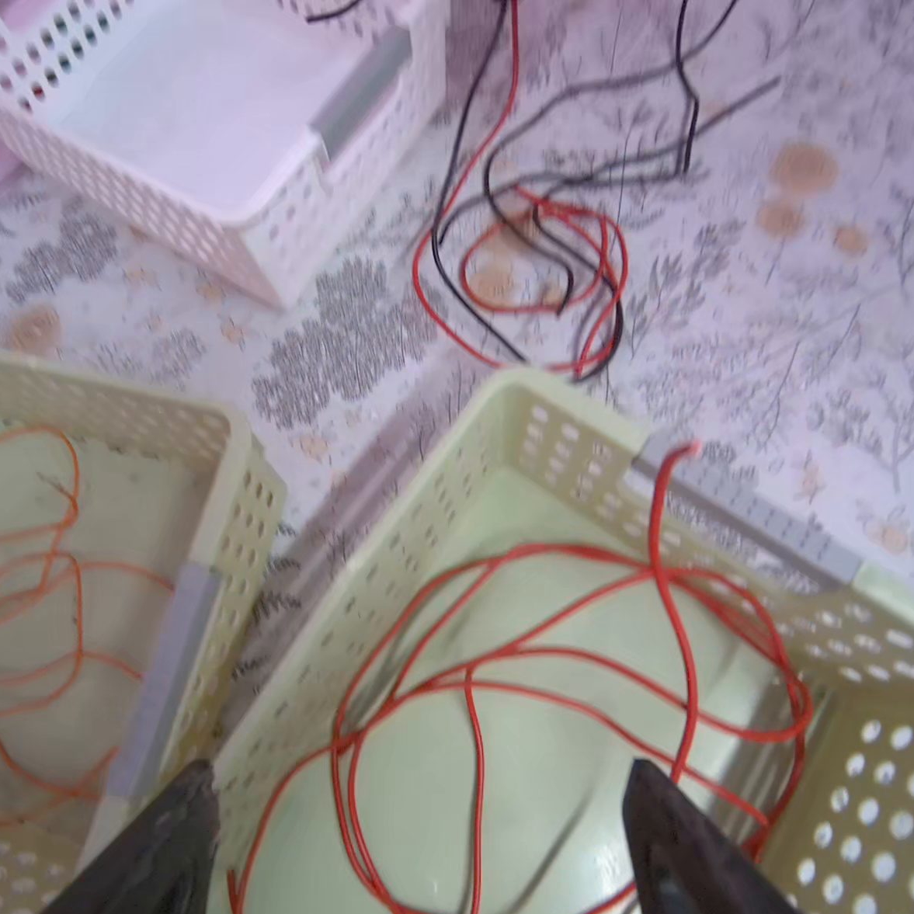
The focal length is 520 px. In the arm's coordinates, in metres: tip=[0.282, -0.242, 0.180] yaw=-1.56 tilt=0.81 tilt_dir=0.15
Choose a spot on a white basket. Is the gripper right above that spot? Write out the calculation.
White basket: pixel (235, 133)
Spot straight below the gripper: (469, 722)
Gap right in the picture: about -0.156 m
Gap up in the picture: about 0.373 m
Picture right, in the arm's axes = (cos(yaw), sin(yaw)) = (cos(-1.56), sin(-1.56)) = (0.011, -1.000)
Picture up, in the arm's axes = (-sin(yaw), cos(yaw)) = (1.000, 0.011)
Move = gap right * picture right + gap up * picture up = -0.156 * (0.011, -1.000) + 0.373 * (1.000, 0.011) = (0.371, 0.160) m
Goal = tip + move = (0.282, -0.242) + (0.371, 0.160) = (0.653, -0.082) m
Length of the move = sqrt(0.371^2 + 0.160^2) = 0.404 m
Lined up (within 0.02 m)? 0.404 >= 0.02, so no
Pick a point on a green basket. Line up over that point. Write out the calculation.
Green basket: pixel (892, 836)
Spot straight below the gripper: (469, 722)
Gap right in the picture: about 0.149 m
Gap up in the picture: about -0.032 m
Picture right, in the arm's axes = (cos(yaw), sin(yaw)) = (cos(-1.56), sin(-1.56)) = (0.011, -1.000)
Picture up, in the arm's axes = (-sin(yaw), cos(yaw)) = (1.000, 0.011)
Move = gap right * picture right + gap up * picture up = 0.149 * (0.011, -1.000) + (-0.032) * (1.000, 0.011) = (-0.030, -0.149) m
Goal = tip + move = (0.282, -0.242) + (-0.030, -0.149) = (0.252, -0.391) m
Length of the move = sqrt((-0.030)^2 + (-0.149)^2) = 0.152 m
Lined up already (within 0.02 m)? 0.152 >= 0.02, so no
